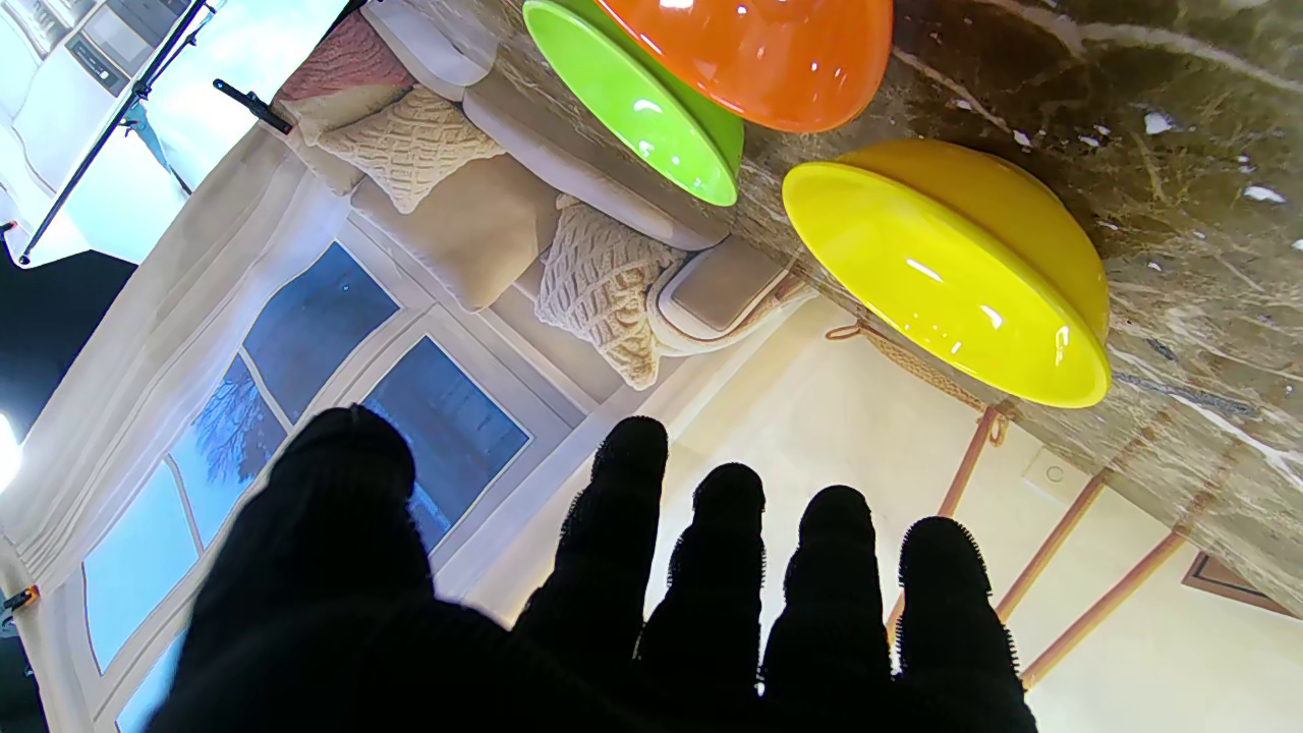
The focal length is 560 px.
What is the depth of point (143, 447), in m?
0.778
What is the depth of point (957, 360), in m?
0.273
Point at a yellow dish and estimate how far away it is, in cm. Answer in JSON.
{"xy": [1006, 240], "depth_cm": 16.1}
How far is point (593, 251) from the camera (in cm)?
68.9
